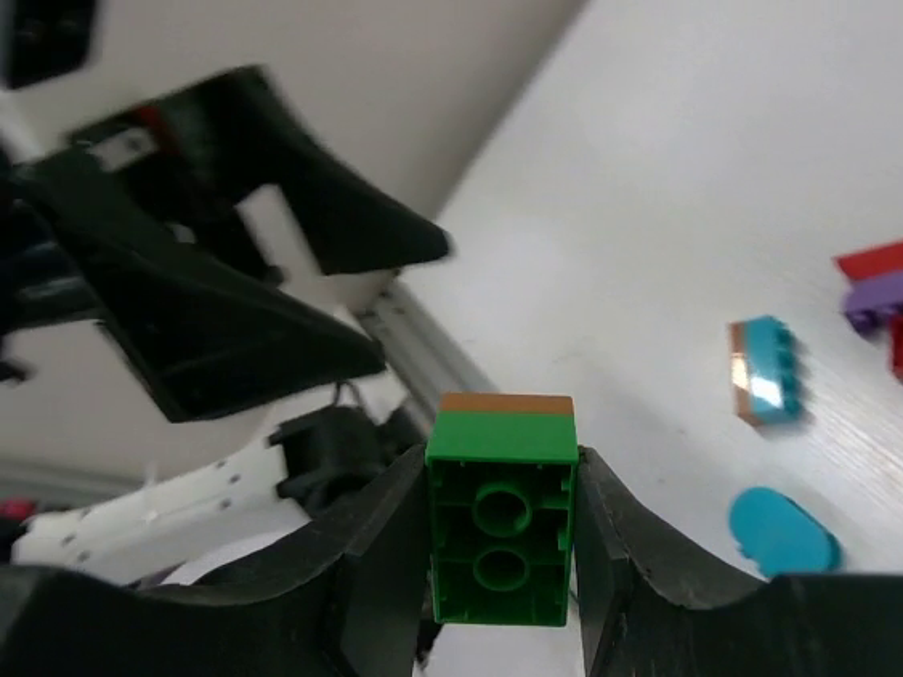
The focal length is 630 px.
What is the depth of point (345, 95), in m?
0.64
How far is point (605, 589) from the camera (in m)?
0.08
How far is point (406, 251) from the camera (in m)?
0.30
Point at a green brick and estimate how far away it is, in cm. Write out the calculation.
Location: (501, 466)
Edges: (495, 623), (502, 413)
Size in pixels = sqrt((502 - 495)^2 + (623 - 413)^2) = 210 px
True size: about 5.0 cm
Depth = focal length * true size / size in pixels = 630 * 5.0 / 210 = 15.0 cm
